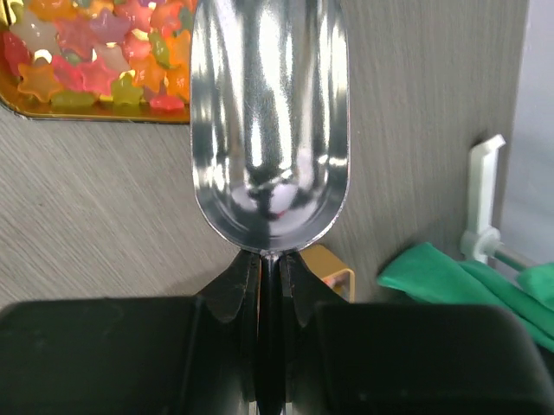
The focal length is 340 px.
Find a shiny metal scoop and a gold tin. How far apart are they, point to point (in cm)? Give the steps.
Shiny metal scoop: at (270, 134), depth: about 12.8 cm
Gold tin: at (28, 107), depth: about 19.5 cm
Offset across the image: about 14.6 cm
Depth offset = 19.5 - 12.8 = 6.7 cm
Total distance = sqrt(offset across the image^2 + depth offset^2) = sqrt(14.6^2 + 6.7^2) = 16.1 cm
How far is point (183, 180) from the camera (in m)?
0.27
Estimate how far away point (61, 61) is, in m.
0.19
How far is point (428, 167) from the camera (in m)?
0.41
